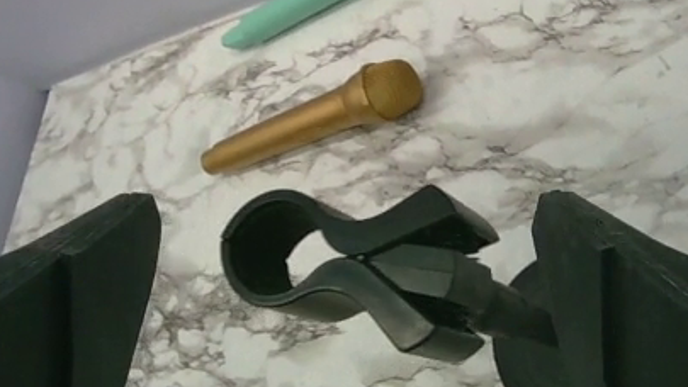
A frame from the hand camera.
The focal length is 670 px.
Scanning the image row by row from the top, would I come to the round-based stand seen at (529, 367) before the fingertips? no
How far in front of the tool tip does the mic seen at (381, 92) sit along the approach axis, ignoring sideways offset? 26.4 centimetres
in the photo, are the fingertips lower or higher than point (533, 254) higher
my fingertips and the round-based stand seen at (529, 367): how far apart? 29.9 centimetres
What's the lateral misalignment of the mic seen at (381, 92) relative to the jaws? right: 1.4 centimetres
